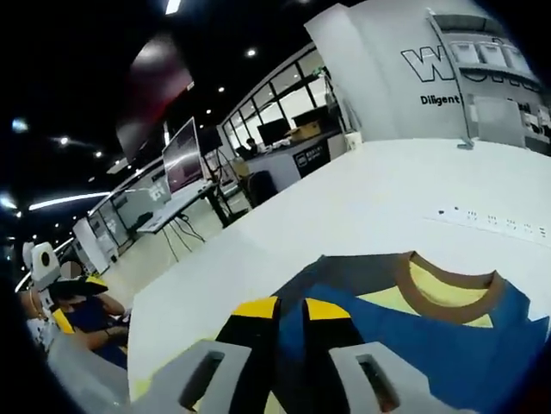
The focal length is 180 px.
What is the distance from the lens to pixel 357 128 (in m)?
2.112

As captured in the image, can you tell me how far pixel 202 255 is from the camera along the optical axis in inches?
16.46

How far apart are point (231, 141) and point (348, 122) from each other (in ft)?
14.609

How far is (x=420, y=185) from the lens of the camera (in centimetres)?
30.9

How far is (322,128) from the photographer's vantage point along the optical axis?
7.239ft

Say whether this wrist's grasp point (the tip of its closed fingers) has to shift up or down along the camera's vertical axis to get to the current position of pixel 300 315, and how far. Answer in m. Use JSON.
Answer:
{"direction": "down", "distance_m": 0.052}

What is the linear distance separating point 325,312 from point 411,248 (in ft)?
0.601

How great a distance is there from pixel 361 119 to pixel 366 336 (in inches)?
99.51

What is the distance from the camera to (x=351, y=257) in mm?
232

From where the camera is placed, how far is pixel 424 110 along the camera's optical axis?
1.487 m

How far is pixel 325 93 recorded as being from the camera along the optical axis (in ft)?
6.666

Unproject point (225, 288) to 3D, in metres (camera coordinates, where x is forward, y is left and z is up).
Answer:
(0.278, 0.103, -0.123)

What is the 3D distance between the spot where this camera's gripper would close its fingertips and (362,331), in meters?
0.082

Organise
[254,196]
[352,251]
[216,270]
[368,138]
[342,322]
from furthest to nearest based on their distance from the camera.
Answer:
[254,196], [368,138], [216,270], [352,251], [342,322]

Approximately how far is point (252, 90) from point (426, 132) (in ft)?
14.279

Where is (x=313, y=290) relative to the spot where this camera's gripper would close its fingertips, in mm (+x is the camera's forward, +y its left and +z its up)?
(74, -21, -33)

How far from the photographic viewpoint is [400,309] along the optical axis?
13.7cm

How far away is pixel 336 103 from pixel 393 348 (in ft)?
8.308

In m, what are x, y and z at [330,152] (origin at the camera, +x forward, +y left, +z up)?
(2.234, -0.573, 0.829)

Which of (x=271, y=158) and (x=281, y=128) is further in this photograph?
(x=281, y=128)

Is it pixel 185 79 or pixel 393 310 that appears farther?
pixel 185 79

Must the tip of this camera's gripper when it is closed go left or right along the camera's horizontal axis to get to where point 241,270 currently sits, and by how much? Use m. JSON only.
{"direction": "left", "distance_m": 0.091}

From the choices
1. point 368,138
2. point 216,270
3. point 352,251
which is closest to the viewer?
point 352,251

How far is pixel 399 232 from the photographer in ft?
0.767

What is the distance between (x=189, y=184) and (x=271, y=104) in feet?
14.137

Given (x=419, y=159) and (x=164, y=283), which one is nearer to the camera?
(x=164, y=283)

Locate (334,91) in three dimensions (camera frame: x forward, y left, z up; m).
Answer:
(1.903, -0.622, 1.603)
